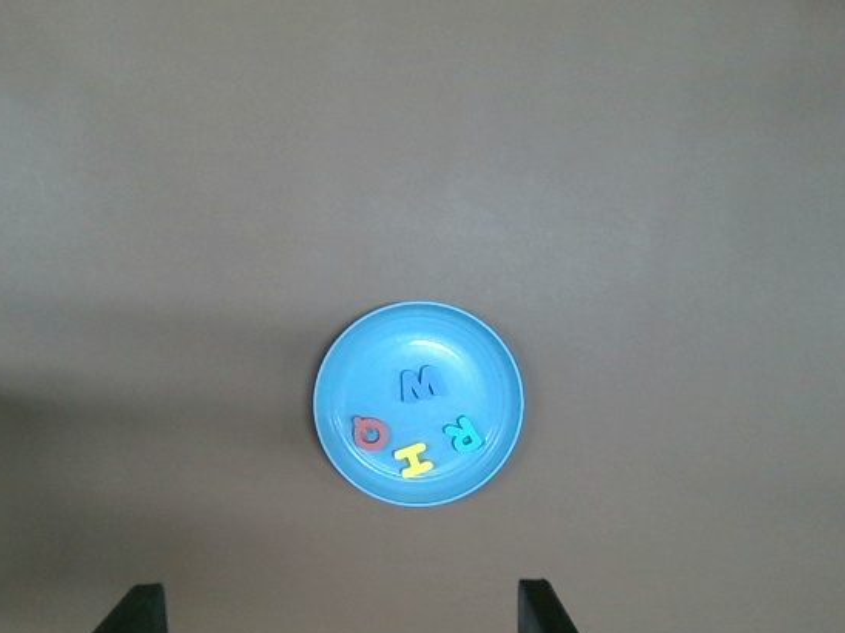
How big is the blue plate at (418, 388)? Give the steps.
Real size ≈ 19.7 cm
Edge pixels: (313, 404), (523, 404)
Apparent size = 523 - 313 = 210 px
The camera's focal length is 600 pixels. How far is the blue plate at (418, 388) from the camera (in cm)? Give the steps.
Distance from the camera = focal length · real size / apparent size = 600 · 19.7 / 210 = 56.3 cm
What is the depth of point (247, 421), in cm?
58.5
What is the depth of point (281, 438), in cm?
58.8
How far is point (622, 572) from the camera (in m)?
0.609
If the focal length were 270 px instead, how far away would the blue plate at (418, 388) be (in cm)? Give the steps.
Distance from the camera = focal length · real size / apparent size = 270 · 19.7 / 210 = 25.3 cm
